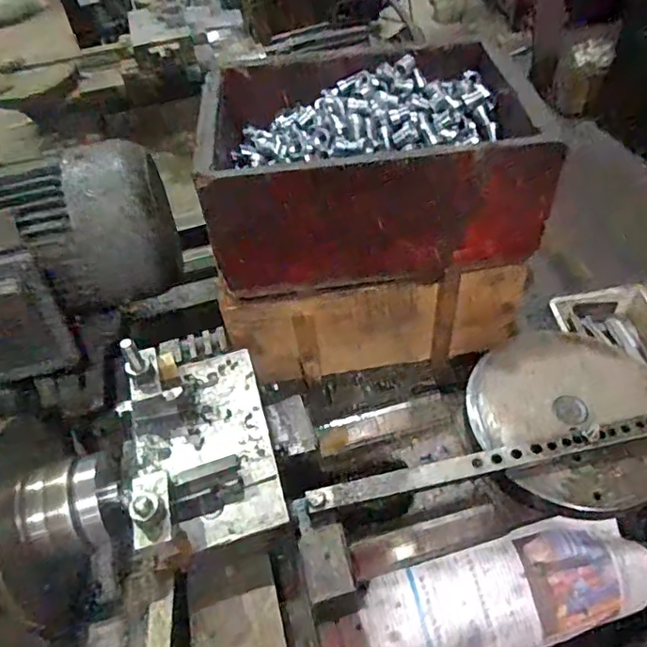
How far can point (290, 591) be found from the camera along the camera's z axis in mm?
438

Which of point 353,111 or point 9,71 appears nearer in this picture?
point 353,111

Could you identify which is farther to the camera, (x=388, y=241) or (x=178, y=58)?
(x=178, y=58)

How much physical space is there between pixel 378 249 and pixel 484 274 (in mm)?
128

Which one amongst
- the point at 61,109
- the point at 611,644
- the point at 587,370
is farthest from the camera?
the point at 61,109

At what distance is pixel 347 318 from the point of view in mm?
661

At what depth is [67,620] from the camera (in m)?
0.45

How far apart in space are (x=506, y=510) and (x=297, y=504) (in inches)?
7.35

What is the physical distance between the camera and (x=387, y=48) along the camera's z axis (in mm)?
908

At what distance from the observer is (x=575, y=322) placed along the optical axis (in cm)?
75.1

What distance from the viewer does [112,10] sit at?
7.929 feet

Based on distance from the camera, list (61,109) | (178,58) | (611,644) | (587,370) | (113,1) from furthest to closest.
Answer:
1. (113,1)
2. (61,109)
3. (178,58)
4. (611,644)
5. (587,370)

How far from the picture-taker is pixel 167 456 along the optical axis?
0.47 metres

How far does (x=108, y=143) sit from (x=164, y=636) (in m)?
0.51

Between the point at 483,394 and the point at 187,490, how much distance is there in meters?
0.29

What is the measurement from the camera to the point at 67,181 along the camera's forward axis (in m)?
0.61

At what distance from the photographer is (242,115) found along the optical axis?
27.23 inches

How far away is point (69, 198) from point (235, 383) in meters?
0.29

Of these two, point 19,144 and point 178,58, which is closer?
point 178,58

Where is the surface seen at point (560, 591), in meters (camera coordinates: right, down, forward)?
(0.224, 0.254, 0.530)

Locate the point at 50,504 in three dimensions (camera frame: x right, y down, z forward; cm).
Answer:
(-19.3, 12.8, 39.6)

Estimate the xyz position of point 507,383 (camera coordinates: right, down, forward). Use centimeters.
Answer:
(18.2, 5.9, 55.5)

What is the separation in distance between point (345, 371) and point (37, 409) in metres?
0.37
